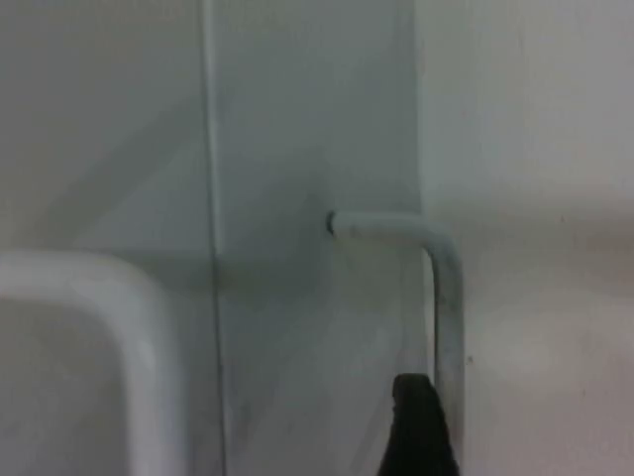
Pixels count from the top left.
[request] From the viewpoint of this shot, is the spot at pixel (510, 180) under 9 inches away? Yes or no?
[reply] yes
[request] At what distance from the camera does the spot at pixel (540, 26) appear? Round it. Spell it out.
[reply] seven inches
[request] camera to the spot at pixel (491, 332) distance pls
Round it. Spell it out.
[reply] seven inches
